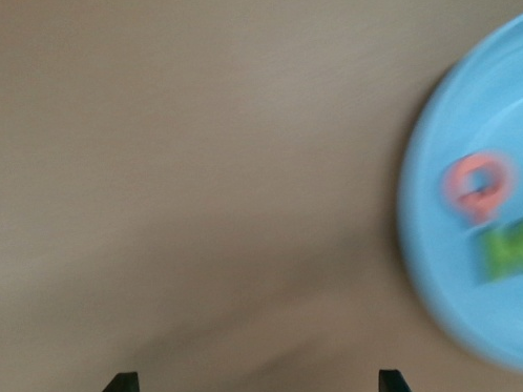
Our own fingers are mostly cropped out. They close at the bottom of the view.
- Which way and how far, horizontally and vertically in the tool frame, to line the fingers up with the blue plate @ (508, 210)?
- Right 0.135 m / up 0.063 m
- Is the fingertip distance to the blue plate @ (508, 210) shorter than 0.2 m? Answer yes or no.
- Yes
